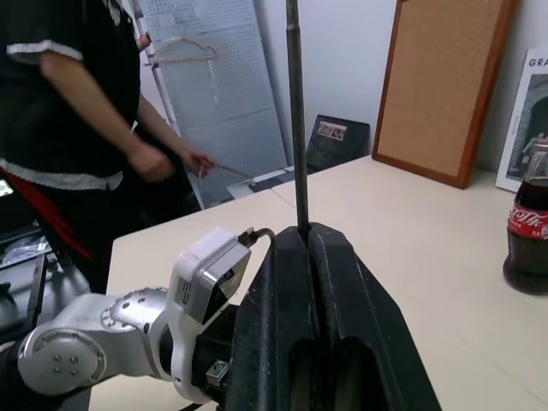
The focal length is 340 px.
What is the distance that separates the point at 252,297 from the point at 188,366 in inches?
6.43

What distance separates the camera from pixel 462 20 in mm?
578

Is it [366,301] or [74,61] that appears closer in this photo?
[366,301]

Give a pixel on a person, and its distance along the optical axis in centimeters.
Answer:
(76,111), 77.6 centimeters

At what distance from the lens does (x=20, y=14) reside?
65.8 cm

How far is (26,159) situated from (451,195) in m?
0.945

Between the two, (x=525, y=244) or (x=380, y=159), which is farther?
(x=380, y=159)

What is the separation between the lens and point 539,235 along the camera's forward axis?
1.176 ft

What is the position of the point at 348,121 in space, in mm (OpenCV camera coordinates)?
(235, -246, 989)

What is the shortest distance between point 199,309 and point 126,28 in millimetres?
915

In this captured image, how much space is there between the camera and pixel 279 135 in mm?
1444

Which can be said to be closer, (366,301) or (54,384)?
(366,301)

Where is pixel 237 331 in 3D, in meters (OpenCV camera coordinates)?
(-0.006, 0.024, 0.063)

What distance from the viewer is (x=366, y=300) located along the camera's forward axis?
65 millimetres

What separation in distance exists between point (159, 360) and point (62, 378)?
0.242 ft

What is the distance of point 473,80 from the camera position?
22.87 inches

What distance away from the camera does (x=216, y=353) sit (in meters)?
0.201

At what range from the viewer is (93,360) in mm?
242
